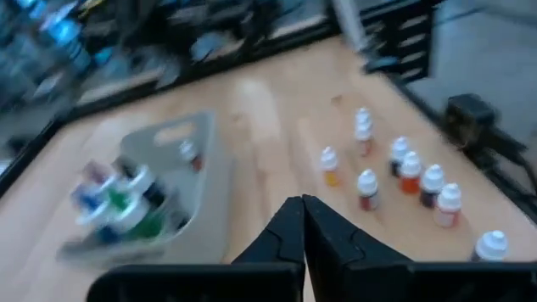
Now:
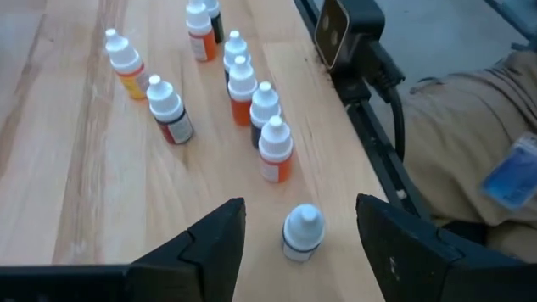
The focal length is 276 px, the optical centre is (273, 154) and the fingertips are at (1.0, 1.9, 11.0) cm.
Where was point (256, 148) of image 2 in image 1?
[428, 206]
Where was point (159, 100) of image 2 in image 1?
[368, 183]
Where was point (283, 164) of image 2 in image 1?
[456, 213]
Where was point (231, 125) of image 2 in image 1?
[402, 194]
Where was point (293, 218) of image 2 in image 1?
[486, 239]
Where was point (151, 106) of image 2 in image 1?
[360, 187]
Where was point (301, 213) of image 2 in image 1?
[492, 234]
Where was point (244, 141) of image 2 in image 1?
[414, 203]
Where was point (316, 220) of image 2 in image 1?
[503, 238]
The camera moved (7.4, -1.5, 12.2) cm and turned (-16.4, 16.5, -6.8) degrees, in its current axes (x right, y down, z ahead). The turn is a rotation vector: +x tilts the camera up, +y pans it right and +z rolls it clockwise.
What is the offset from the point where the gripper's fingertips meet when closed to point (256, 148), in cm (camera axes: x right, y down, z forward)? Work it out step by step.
Match in image 1: (428, 206)
Lens distortion: small
With the camera's turn undone = (428, 206) rotated by (16.4, -16.5, 6.8) degrees = (332, 136)
Shift in x = 332 - 256 = 76 px
Pixels from centre = 332 - 273 = 59 px
Depth = (focal length * move right - pixels from centre * move ahead) / shift = (276 * 7.4 - 59 * 12.2) / 76 = (2042.4 - 719.8) / 76 = 1322.6 / 76 = 17.4 cm
Right of the camera = (x - centre x) * depth / focal length = (256 - 273) * 17.4 / 276 = -1.1 cm
Down from the camera = (y - centre y) * depth / focal length = (148 - 154) * 17.4 / 276 = -0.4 cm
From the fingertips = (right, down, depth) - fingertips = (-1.1, -0.4, 17.4) - (1.0, 1.9, 11.0) = (-2.1, -2.3, 6.4) cm
Between the fingers? no
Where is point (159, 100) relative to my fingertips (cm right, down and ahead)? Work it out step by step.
Match in image 1: (368, 183)
Lens distortion: small
With the camera's turn undone = (368, 183) rotated by (16.4, -16.5, 6.8) degrees = (286, 110)
Shift in x = 286 - 159 = 127 px
Pixels from centre = 286 - 273 = 13 px
Depth = (focal length * move right - pixels from centre * move ahead) / shift = (276 * 7.4 - 13 * 12.2) / 127 = (2042.4 - 158.6) / 127 = 1883.8 / 127 = 14.8 cm
Right of the camera = (x - centre x) * depth / focal length = (159 - 273) * 14.8 / 276 = -6.1 cm
Down from the camera = (y - centre y) * depth / focal length = (100 - 154) * 14.8 / 276 = -2.9 cm
From the fingertips = (right, down, depth) - fingertips = (-6.1, -2.9, 14.8) - (1.0, 1.9, 11.0) = (-7.1, -4.8, 3.8) cm
Between the fingers? no
